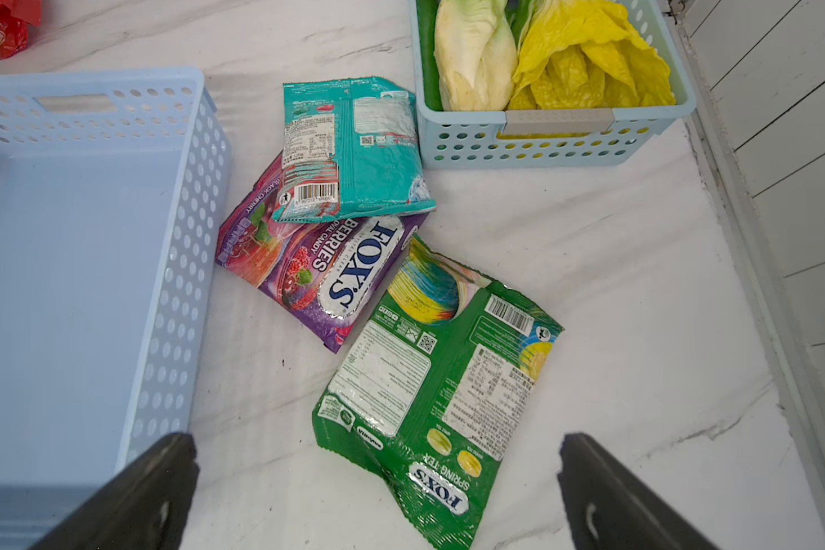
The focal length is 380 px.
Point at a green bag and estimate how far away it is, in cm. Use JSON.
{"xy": [435, 391], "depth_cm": 27.4}
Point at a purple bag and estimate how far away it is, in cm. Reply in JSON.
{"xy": [319, 268], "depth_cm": 30.9}
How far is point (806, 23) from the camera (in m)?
0.344
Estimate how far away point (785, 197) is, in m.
0.362
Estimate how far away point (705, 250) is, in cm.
33.1
